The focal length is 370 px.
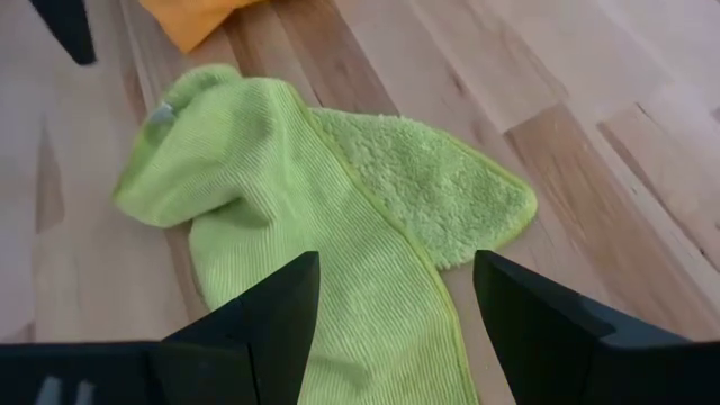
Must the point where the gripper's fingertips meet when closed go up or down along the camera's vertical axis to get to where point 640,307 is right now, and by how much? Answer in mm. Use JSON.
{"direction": "down", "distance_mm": 31}

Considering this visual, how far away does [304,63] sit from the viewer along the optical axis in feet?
0.878

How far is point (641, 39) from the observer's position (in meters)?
0.206

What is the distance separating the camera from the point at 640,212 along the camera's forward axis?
0.601 feet

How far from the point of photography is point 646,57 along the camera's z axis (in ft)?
0.665

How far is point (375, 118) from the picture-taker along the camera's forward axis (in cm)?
23.0

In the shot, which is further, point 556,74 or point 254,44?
point 254,44

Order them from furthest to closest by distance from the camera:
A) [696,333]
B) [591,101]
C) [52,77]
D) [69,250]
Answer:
[52,77] > [69,250] > [591,101] > [696,333]

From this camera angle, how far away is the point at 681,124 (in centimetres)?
18.9

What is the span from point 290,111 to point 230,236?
0.085 m

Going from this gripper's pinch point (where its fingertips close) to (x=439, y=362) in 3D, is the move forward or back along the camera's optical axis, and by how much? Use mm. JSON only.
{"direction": "forward", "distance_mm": 76}

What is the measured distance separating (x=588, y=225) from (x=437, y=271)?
82 millimetres

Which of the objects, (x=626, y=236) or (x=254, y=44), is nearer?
(x=626, y=236)

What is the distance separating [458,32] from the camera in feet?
0.787

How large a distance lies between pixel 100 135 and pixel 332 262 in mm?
247

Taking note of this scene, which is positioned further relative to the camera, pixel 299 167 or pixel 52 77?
pixel 52 77

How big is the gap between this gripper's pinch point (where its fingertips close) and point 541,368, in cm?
4.7

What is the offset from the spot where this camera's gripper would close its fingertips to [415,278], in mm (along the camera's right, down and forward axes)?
(15, 21, 84)

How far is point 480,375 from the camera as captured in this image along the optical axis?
18.3 cm

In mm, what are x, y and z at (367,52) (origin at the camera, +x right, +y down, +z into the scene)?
(0, -106, 255)

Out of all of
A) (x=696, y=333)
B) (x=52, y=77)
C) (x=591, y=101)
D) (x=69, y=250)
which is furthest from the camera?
(x=52, y=77)

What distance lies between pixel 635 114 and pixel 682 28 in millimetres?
58

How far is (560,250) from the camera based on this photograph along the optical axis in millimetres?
188

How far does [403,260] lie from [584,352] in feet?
0.453

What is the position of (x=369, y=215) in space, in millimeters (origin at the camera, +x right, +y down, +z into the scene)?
(1, 7, 208)

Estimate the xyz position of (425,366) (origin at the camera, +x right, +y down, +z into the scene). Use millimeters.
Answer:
(30, 83, 185)

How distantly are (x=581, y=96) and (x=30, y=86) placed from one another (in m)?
0.476
